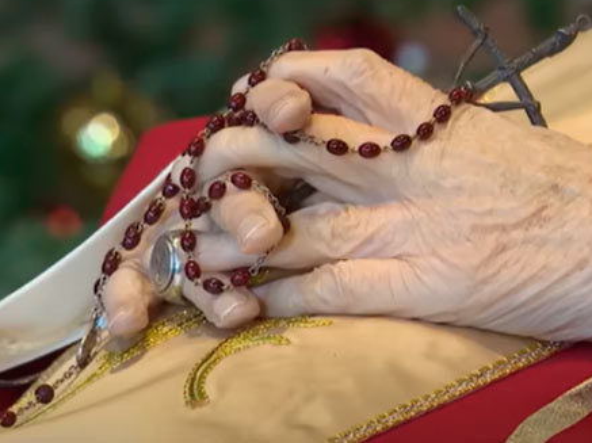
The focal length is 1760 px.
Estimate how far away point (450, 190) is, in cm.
62.7
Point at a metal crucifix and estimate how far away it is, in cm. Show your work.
Location: (512, 65)
Endpoints: (454, 80), (589, 25)
Apparent size = √((589 − 454)² + (80 − 25)²) = 146 px
Actual size ≈ 5.5 cm
Depth = focal length × actual size / apparent size = 1760 × 5.5 / 146 = 66.3 cm
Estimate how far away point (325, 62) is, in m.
0.643
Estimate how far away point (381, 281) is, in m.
0.632
